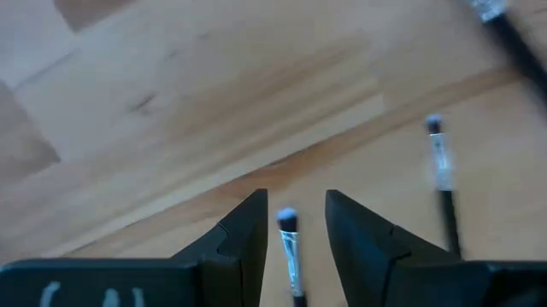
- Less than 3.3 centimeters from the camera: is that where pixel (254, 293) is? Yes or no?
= No
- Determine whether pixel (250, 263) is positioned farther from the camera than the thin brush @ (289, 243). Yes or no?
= No
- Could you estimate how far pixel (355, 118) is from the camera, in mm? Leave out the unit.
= 135
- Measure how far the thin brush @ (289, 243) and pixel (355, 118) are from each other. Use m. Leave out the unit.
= 0.080
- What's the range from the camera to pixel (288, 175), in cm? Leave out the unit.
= 14.5
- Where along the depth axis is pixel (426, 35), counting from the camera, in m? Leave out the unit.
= 0.122
